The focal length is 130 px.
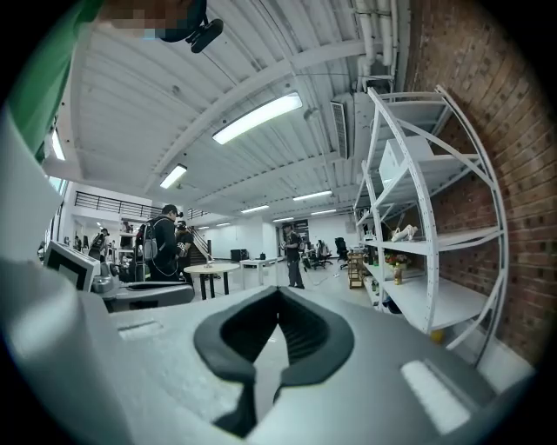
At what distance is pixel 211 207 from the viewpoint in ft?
15.200

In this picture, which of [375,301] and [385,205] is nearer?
[385,205]

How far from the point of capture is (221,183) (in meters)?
3.554

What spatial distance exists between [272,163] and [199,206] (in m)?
3.381

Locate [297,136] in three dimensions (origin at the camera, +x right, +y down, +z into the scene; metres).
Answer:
(0.317, -1.523, 2.104)

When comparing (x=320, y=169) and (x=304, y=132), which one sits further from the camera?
(x=320, y=169)

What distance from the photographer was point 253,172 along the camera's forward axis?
3191mm

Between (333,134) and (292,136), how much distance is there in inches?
30.23

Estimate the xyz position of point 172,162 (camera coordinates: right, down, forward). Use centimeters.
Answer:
(-233.6, -127.5, 224.2)

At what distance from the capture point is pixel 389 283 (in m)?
1.006

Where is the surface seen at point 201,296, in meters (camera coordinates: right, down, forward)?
(-1.741, 1.692, 2.414)

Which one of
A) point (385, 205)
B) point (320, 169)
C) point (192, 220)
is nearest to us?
point (385, 205)

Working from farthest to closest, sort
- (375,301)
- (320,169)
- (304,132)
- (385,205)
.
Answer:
(320,169) → (304,132) → (375,301) → (385,205)

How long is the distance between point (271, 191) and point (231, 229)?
2290mm

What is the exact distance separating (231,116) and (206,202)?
3658 millimetres

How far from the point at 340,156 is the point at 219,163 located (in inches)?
102.05

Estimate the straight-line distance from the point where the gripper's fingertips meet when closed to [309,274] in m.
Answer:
4.781

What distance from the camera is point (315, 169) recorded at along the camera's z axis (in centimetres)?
321.7

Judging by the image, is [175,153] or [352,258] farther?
[352,258]

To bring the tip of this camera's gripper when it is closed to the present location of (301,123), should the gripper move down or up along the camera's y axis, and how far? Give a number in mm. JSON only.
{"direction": "up", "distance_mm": 1642}

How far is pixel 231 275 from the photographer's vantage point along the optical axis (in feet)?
15.184

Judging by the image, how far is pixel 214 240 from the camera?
532.6cm

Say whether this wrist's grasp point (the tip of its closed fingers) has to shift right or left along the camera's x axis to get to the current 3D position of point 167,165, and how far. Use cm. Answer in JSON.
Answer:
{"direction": "left", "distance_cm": 251.8}

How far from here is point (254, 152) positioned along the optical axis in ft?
8.013

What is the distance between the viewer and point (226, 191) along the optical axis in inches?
151.64

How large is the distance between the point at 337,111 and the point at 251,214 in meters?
4.180

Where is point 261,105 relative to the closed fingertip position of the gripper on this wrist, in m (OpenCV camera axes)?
(-0.187, -1.298, 1.018)
